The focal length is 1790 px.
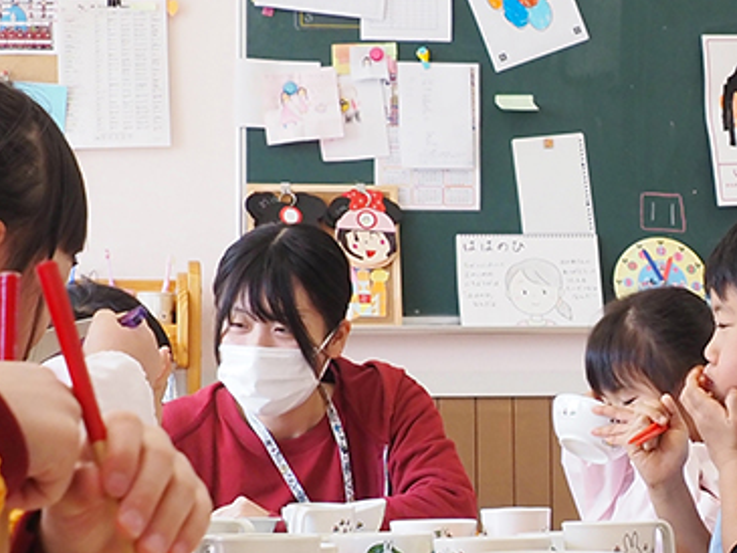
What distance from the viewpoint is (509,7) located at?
150 inches

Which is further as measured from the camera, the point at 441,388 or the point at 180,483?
the point at 441,388

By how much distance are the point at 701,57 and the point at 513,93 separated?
420mm

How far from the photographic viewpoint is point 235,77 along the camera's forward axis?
12.4ft

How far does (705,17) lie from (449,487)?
1.30 meters

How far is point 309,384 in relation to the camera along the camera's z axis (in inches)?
124

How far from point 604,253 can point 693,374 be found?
111 cm

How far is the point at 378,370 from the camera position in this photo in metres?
3.39

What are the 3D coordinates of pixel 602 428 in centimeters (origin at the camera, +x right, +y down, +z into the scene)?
(39, 25, 296)

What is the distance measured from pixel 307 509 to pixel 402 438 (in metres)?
1.07

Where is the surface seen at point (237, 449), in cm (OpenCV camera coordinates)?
(-23, 31, 324)

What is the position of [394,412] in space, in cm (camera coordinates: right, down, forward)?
(5, 25, 331)

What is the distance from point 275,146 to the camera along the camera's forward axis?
12.3ft

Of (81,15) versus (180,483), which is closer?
(180,483)

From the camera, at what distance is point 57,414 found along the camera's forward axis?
740 mm

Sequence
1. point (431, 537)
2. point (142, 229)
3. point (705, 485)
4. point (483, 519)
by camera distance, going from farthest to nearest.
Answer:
point (142, 229)
point (705, 485)
point (483, 519)
point (431, 537)

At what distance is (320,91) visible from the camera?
149 inches

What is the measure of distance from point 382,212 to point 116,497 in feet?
9.72

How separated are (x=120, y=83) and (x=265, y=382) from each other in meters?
0.88

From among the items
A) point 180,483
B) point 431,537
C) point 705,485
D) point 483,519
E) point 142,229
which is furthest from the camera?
point 142,229

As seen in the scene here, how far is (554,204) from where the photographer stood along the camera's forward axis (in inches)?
149

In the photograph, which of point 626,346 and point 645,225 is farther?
point 645,225

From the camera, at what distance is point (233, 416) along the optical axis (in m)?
3.24
